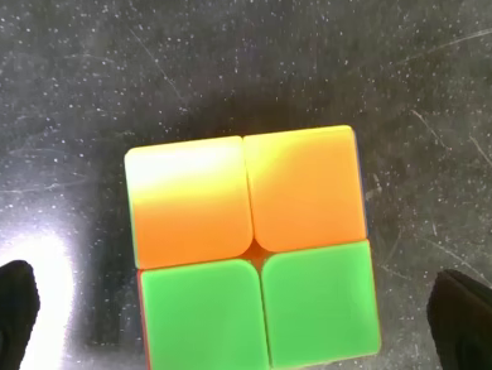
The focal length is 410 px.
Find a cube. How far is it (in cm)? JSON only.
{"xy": [316, 280], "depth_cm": 10.3}
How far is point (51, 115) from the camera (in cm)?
13.7
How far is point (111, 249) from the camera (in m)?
0.137
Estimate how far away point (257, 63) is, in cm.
14.5
